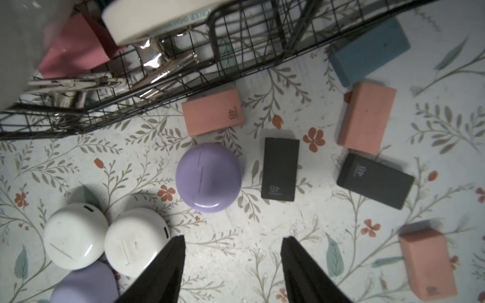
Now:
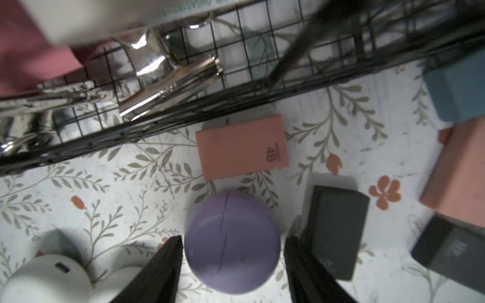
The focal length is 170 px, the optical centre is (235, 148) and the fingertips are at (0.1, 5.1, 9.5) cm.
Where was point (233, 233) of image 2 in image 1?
[207, 165]
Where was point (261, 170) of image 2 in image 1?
[227, 126]
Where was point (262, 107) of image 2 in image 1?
[226, 85]
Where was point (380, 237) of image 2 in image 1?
[314, 172]
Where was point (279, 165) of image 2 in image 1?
[238, 121]
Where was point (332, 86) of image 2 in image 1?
[271, 68]
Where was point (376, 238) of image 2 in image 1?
[312, 174]
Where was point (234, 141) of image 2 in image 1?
[207, 107]
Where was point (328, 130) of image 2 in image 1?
[272, 98]
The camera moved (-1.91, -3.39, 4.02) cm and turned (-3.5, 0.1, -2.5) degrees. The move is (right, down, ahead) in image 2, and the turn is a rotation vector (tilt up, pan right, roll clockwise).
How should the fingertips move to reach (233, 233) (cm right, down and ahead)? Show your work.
Match in image 1: (207, 165)
Lens distortion: small
Corrected for the turn = (207, 165) rotated by (3.5, -0.1, 2.5) degrees = (206, 153)
Shift in y = 153 - 233 = -80 px
Pixels from centre = 153 - 148 = 5 px
Depth = (focal length × move down - pixels from centre × move ahead) / shift = (170 × (-3.39) - 5 × 4.02) / (-80) = (-576.3 - 20.1) / (-80) = -596.4 / (-80) = 7.5 cm
Right of the camera ≈ -0.1 cm
Down from the camera ≈ 3.5 cm
From the fingertips = (right, down, depth) - fingertips = (-0.1, 3.5, 7.5) - (0.1, 5.1, 9.5) = (-0.2, -1.6, -2.0) cm
Between the fingers? no
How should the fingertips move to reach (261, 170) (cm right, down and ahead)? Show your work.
Match in image 1: (227, 126)
Lens distortion: small
Corrected for the turn = (227, 126) rotated by (3.5, -0.1, 2.5) degrees = (228, 115)
Shift in y = 115 - 170 = -55 px
Pixels from centre = 115 - 148 = -33 px
Depth = (focal length × move down - pixels from centre × move ahead) / shift = (170 × (-3.39) - (-33) × 4.02) / (-55) = (-576.3 - (-132.66)) / (-55) = -443.64 / (-55) = 8.1 cm
Right of the camera = (x - centre x) × depth / focal length = (261 - 235) × 8.1 / 170 = 1.2 cm
Down from the camera = (y - centre y) × depth / focal length = (170 - 148) × 8.1 / 170 = 1.0 cm
From the fingertips = (right, down, depth) - fingertips = (1.2, 1.0, 8.1) - (0.1, 5.1, 9.5) = (1.1, -4.1, -1.4) cm
Between the fingers? no
